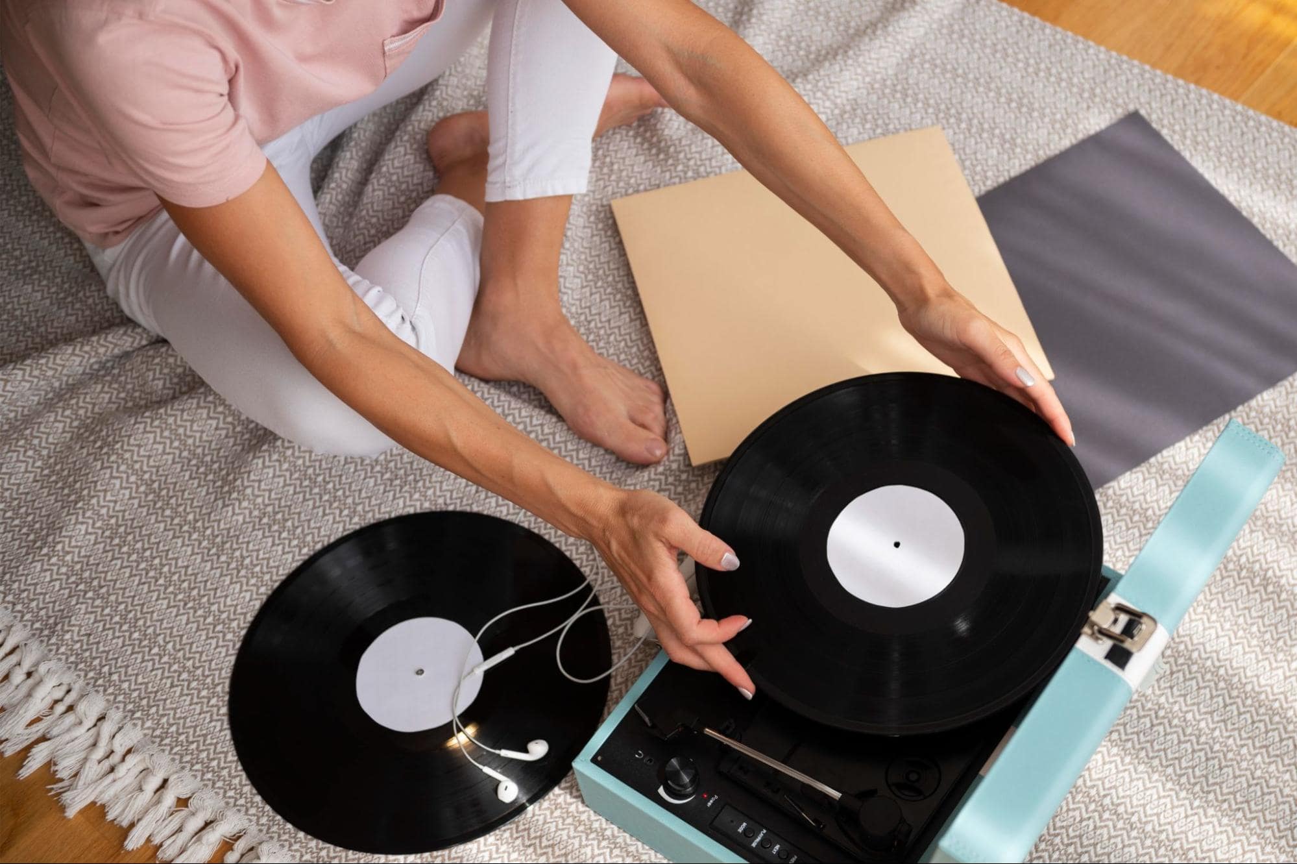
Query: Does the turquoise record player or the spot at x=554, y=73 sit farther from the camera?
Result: The spot at x=554, y=73.
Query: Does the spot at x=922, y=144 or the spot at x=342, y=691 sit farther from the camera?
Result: The spot at x=922, y=144.
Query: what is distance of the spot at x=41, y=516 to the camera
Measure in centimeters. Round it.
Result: 140cm.
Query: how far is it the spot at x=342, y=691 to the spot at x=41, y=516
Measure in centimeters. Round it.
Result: 33cm.
